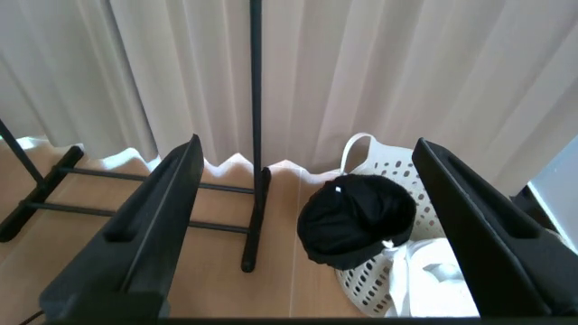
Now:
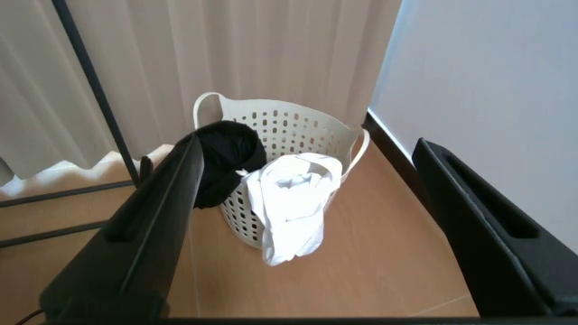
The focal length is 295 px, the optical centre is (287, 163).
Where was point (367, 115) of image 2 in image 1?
[525, 187]
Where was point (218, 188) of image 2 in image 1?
[356, 252]
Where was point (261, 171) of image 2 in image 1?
[410, 248]
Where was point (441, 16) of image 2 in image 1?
out of view
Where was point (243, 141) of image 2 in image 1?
[392, 201]
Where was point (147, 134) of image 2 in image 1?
[276, 150]
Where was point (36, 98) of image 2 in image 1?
[197, 97]
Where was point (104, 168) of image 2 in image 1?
[227, 167]
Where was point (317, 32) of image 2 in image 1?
[498, 85]
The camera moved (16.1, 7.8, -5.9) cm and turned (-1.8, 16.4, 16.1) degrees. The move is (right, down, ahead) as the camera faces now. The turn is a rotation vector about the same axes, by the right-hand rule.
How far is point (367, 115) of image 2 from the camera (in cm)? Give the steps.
Match in image 1: (525, 187)
Lens distortion: small
Corrected for the turn = (525, 187) rotated by (1.8, -16.4, -16.1) degrees = (407, 129)
Shift in x = 407 - 367 = 40 px
Pixels from centre = 407 - 287 = 120 px
Depth = (focal length * move right - pixels from centre * move ahead) / shift = (295 * 16.1 - 120 * (-5.9)) / 40 = (4749.5 - (-708)) / 40 = 5457.5 / 40 = 136.4 cm
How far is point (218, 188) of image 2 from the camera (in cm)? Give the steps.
Match in image 1: (356, 252)
Lens distortion: small
Corrected for the turn = (356, 252) rotated by (1.8, -16.4, -16.1) degrees = (291, 229)
Shift in x = 291 - 218 = 73 px
Pixels from centre = 291 - 287 = 4 px
Depth = (focal length * move right - pixels from centre * move ahead) / shift = (295 * 16.1 - 4 * (-5.9)) / 73 = (4749.5 - (-23.6)) / 73 = 4773.1 / 73 = 65.4 cm
